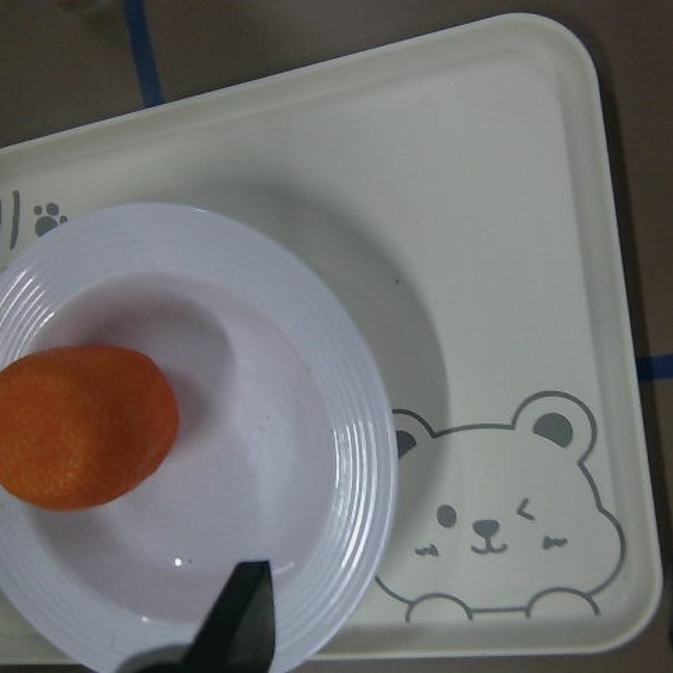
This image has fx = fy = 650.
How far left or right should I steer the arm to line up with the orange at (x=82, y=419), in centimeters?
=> Roughly 13.9 cm left for the orange at (x=82, y=419).
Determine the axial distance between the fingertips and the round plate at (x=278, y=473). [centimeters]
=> Around 14.6 cm forward.
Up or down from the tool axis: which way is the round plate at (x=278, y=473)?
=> Shift down.
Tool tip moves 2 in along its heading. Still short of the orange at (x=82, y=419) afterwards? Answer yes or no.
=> yes
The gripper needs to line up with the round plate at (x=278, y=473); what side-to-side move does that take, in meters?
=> Estimate: 0.079 m left.
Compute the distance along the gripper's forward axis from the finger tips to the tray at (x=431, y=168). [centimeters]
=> 13.1 cm or so.
